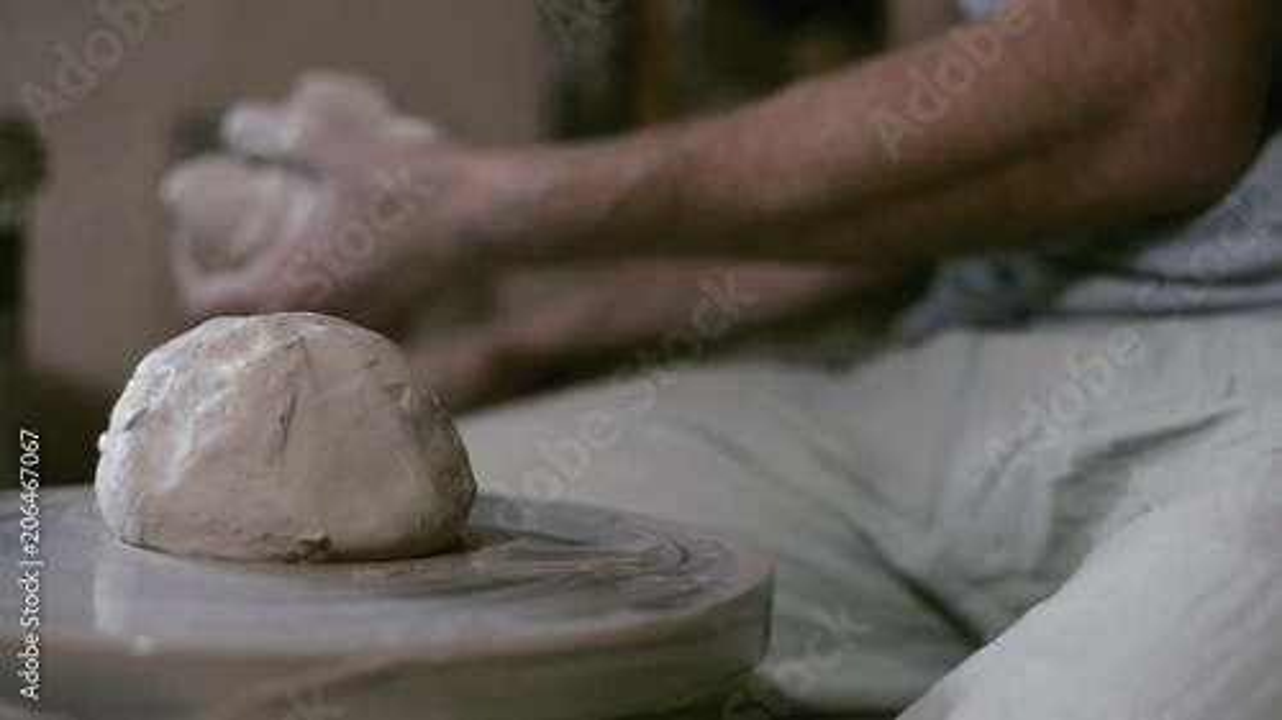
The lump of clay at column 283, row 447 appears at a camera distance of 31.5 inches.
In this image, the depth of pixel column 1265, row 216 is roughly 37.3 inches.
The camera is separated from pixel column 908, row 493 by 39.8 inches.
The depth of pixel column 1232, row 75 is 37.1 inches.
